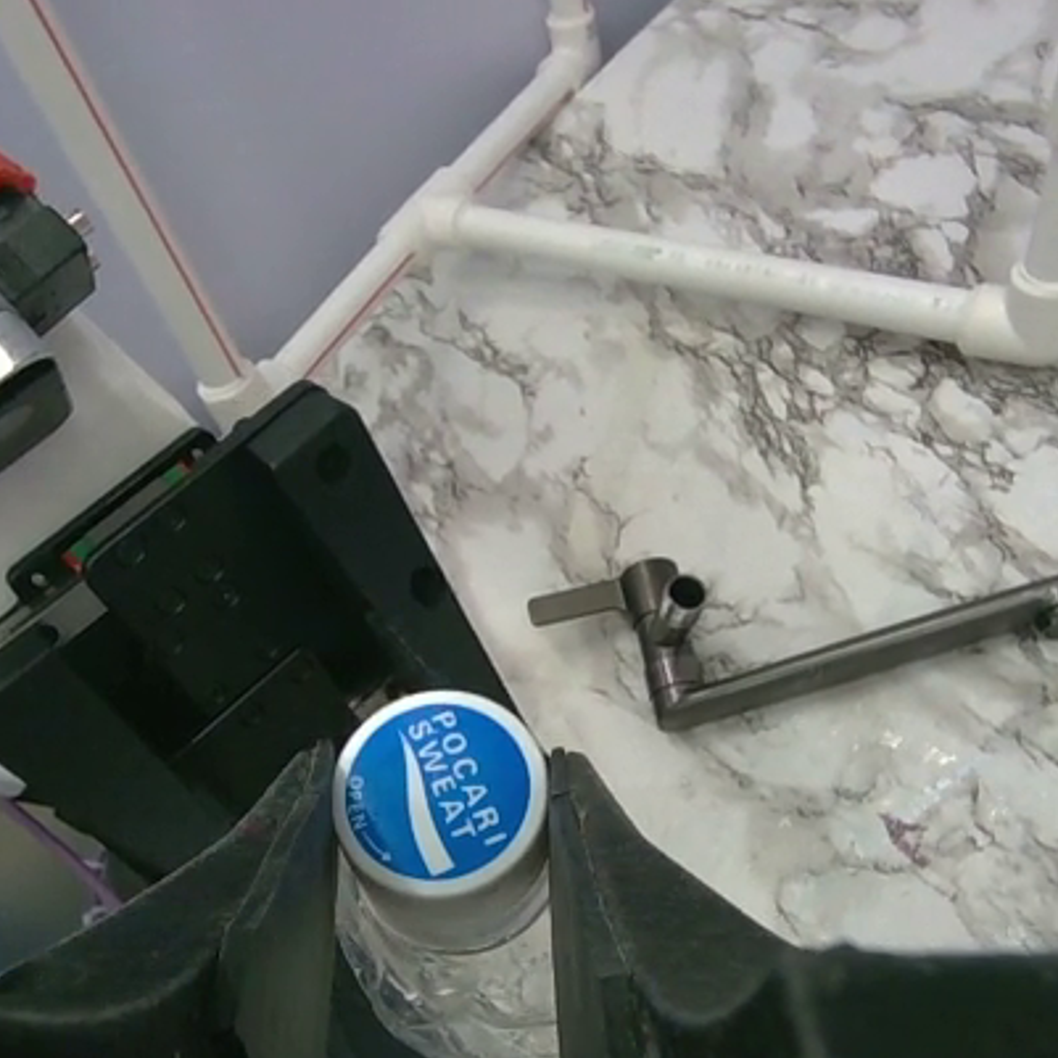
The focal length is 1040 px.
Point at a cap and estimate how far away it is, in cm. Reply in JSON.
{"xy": [439, 774], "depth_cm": 13.7}
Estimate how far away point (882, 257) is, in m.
0.550
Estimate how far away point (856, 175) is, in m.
0.579
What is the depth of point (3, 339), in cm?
15.5
